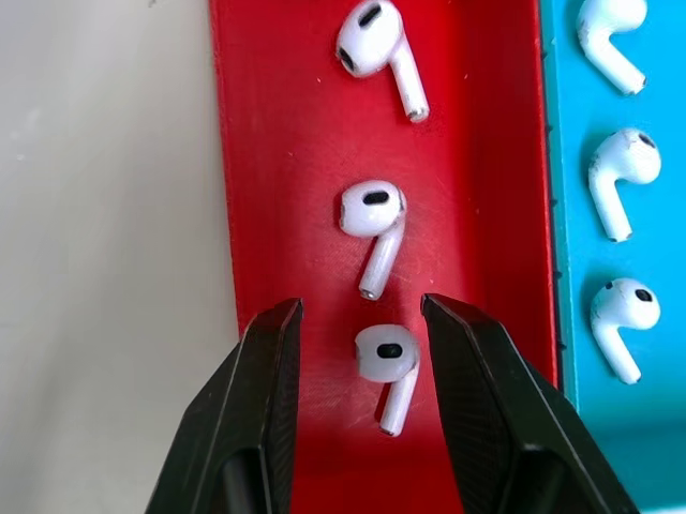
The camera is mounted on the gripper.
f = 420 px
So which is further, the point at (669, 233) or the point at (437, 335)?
point at (669, 233)
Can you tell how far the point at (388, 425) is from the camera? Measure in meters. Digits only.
0.118
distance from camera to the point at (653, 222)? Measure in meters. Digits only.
0.134
